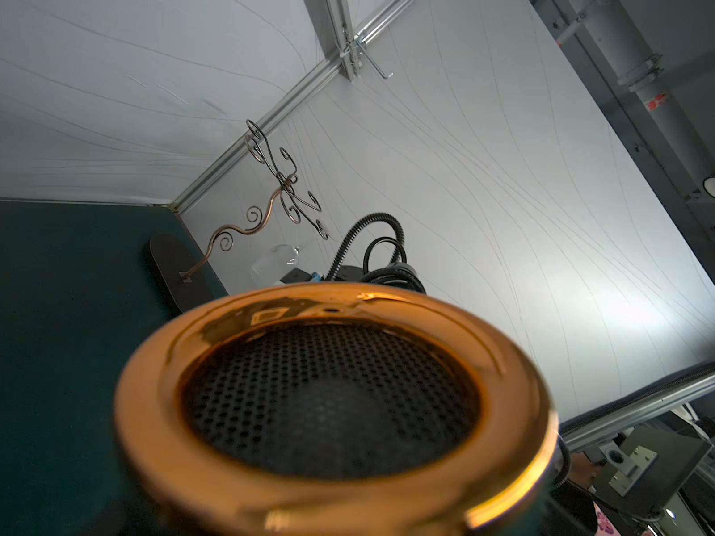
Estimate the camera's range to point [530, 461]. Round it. Close to 7 cm.
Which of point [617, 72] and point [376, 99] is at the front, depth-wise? Point [376, 99] is the nearer one.
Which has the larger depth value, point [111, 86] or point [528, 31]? Point [528, 31] is the farther one.
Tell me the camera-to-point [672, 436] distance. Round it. The depth is 73 cm.
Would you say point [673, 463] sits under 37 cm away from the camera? No
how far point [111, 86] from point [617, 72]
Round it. Estimated: 266 cm.
